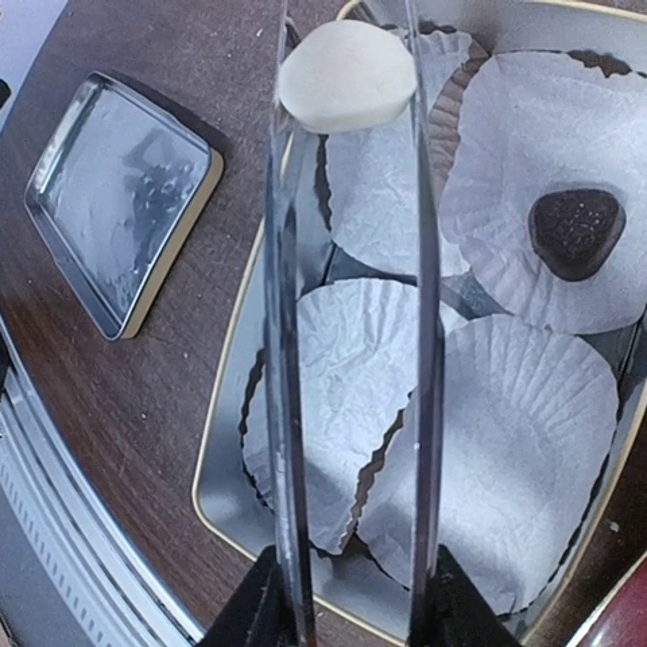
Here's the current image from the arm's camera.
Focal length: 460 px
Query: An instruction says 'move ___ from the dark brown chocolate at (577, 223) to reach the white chocolate at (349, 80)' in the camera's view. Which word would make it wrong, left or right?
Result: right
Query: Suppose the dark brown chocolate at (577, 223) was the goal and the gripper had been traveling to the right as the camera sees it. Has it stopped short or overshot?
Result: stopped short
